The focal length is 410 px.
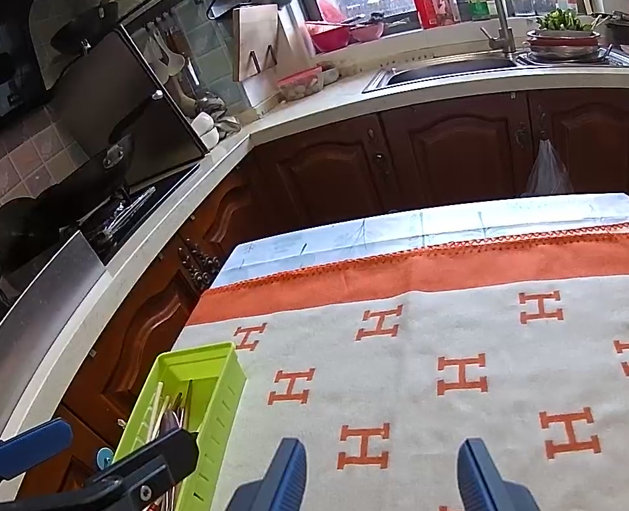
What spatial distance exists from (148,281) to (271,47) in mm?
931

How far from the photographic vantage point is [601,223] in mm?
442

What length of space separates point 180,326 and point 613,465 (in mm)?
725

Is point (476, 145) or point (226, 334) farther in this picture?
point (476, 145)

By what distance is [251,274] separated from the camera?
62.9 cm

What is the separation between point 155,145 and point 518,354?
1.027 meters

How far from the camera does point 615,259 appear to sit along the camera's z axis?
1.238 feet

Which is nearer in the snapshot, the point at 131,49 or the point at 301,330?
the point at 301,330

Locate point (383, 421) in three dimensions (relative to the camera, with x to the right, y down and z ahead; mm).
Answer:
(58, 143, 327)

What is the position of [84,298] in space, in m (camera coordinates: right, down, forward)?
(-0.383, 0.050, 0.594)

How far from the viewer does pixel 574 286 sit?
1.209ft

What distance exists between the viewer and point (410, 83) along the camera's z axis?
950 mm

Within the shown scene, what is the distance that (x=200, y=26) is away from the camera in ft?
3.524

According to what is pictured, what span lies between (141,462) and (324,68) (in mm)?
1476

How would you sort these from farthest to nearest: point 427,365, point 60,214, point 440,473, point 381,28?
point 381,28 → point 60,214 → point 427,365 → point 440,473

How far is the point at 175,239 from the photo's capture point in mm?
773

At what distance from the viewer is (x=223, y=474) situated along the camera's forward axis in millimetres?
340

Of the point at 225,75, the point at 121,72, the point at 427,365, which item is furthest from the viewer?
the point at 225,75

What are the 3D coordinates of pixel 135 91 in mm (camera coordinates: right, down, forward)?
(-466, -438, 915)

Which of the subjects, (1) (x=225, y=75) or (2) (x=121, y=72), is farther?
(1) (x=225, y=75)

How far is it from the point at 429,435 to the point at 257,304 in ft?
1.030

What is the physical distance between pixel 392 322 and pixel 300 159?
747 mm

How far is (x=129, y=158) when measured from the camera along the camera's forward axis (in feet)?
2.810
